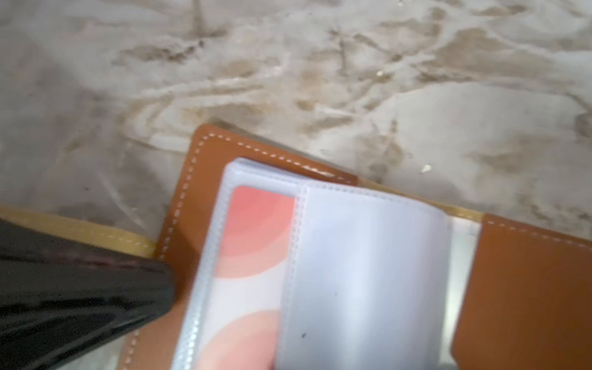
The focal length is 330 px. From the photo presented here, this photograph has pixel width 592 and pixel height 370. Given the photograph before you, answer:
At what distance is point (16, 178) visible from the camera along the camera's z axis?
13.1 centimetres

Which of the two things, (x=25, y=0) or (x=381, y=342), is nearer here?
(x=381, y=342)

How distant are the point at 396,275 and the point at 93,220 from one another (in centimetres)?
10.4

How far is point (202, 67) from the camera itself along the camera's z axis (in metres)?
0.127

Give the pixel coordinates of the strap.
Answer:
(88,232)

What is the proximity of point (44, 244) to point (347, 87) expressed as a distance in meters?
0.096

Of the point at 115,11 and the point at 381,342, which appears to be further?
the point at 115,11

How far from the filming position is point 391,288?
0.084m

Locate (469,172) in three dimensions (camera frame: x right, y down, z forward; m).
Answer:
(0.062, -0.004, 0.108)

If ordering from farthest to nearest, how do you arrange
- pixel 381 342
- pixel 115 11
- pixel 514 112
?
pixel 115 11
pixel 514 112
pixel 381 342

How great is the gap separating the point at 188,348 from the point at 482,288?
0.092 metres

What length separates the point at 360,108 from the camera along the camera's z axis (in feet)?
0.384

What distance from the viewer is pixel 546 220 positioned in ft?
0.336

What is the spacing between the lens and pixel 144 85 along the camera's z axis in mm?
129

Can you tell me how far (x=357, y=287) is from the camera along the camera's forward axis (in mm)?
86

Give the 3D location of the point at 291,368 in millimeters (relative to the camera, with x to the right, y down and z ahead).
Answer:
(-1, 49, 90)

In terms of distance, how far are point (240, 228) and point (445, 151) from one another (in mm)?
74

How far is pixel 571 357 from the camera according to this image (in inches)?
3.01
